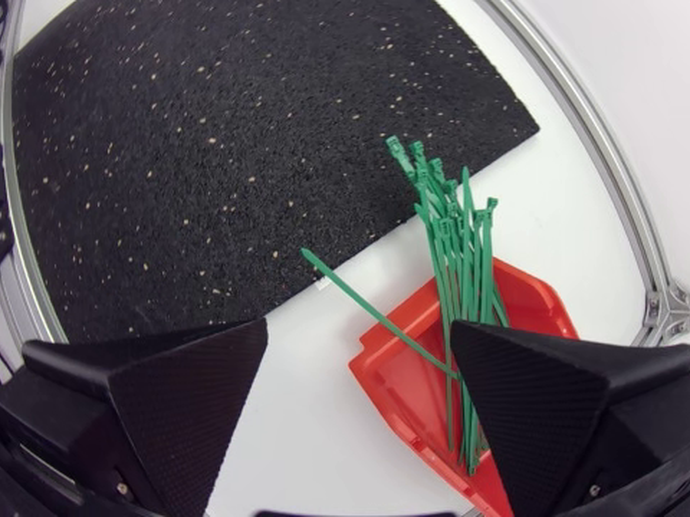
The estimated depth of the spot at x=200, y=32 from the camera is 283 millimeters.
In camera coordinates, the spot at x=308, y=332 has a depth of 296 millimeters.
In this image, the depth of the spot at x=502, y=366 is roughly 73 millimeters.
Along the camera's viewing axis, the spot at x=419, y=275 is 309 millimeters out.
